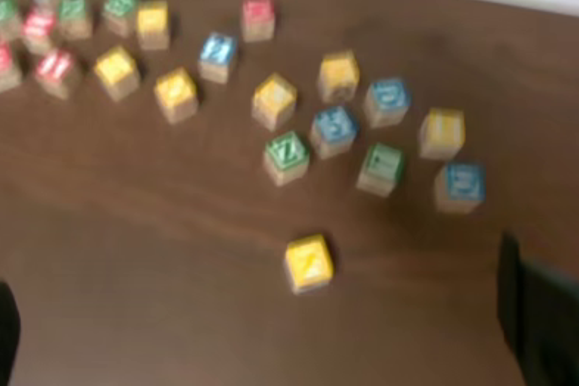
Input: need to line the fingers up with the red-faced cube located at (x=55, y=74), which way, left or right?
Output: left
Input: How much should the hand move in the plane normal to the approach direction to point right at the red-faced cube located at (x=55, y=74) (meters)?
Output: 0.191 m to the left; 0.071 m down
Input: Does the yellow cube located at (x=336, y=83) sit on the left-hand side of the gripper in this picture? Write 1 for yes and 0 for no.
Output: 0
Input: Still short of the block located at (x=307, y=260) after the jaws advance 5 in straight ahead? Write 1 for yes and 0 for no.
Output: 1
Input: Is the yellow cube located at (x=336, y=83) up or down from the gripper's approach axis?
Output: down
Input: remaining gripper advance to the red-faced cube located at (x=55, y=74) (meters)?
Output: approx. 0.379 m
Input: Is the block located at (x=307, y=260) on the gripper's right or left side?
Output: right
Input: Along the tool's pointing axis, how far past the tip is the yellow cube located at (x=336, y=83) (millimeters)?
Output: approx. 371 mm
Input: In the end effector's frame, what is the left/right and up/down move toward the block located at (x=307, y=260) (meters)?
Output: 0.047 m to the right; 0.178 m down
